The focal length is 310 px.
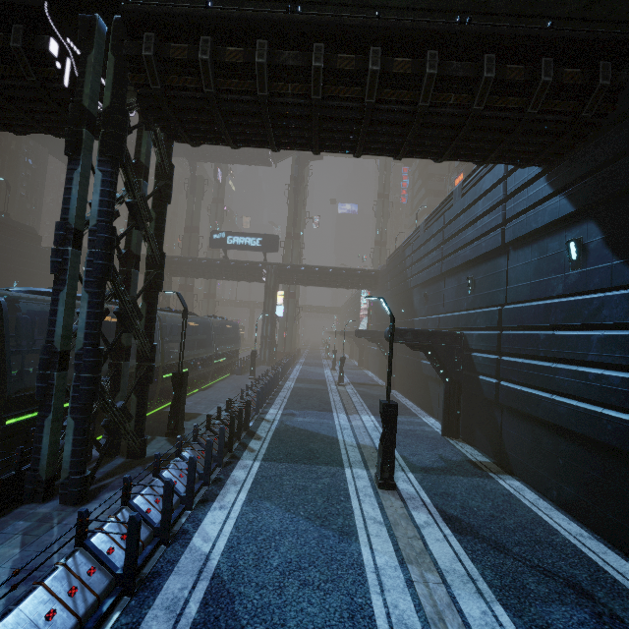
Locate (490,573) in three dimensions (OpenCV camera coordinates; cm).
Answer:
(345, 506, 614)

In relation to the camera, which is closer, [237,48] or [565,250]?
[237,48]

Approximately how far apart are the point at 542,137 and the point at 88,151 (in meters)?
11.9

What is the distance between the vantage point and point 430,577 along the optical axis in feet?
19.4

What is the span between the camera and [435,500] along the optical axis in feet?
28.8

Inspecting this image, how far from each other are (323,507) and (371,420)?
29.9 feet

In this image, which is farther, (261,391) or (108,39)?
(261,391)

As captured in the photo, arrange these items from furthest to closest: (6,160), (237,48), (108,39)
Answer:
(6,160), (108,39), (237,48)

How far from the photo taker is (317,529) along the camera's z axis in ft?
23.4

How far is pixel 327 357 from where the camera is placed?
2151 inches

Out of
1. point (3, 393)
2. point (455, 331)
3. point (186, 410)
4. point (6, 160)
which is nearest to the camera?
point (3, 393)

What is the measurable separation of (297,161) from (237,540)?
4357 centimetres

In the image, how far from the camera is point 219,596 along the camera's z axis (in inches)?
204

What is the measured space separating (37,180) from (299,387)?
53578 mm

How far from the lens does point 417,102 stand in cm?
794

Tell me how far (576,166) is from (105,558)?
550 inches

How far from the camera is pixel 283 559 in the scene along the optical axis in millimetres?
6117

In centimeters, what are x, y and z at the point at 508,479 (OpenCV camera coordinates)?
(651, 552, 1055)

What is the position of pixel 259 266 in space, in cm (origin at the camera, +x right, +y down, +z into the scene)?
(-645, -564, 3719)

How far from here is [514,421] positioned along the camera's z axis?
36.3 ft

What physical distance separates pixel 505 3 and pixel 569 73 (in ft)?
7.17

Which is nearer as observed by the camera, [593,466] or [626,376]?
[626,376]

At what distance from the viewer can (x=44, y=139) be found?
39.6 metres
